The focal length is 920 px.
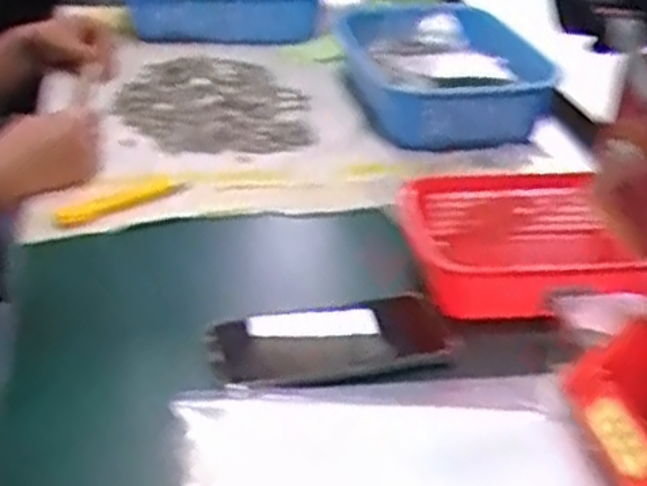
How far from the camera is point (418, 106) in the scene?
3.080 feet

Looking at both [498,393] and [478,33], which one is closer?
[498,393]

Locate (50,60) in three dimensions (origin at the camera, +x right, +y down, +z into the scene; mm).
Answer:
(-365, -244, 1225)

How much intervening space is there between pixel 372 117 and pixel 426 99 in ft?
0.189

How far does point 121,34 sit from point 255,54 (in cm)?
24.7

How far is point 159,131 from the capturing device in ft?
3.233

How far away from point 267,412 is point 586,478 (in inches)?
7.68

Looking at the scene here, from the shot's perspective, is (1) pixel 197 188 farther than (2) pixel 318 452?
Yes

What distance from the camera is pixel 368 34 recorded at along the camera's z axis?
1106 millimetres

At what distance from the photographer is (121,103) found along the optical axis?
986 mm

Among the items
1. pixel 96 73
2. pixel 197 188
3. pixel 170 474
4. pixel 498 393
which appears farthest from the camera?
pixel 96 73

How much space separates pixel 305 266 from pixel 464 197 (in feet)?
0.569

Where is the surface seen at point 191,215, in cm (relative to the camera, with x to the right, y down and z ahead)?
(-11.9, -2.5, 82.7)

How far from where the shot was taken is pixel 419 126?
3.081 ft

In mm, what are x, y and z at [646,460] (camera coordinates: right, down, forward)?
(177, 119, 502)

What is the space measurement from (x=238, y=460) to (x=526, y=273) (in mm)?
291

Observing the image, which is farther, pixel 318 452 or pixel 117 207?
pixel 117 207

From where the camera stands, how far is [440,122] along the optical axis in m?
0.944

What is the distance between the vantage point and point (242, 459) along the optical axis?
0.503 m

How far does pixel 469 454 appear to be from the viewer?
533 mm

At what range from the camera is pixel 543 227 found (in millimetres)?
823

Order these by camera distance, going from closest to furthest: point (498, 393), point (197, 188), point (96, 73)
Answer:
point (498, 393)
point (197, 188)
point (96, 73)

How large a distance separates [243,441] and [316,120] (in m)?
0.520
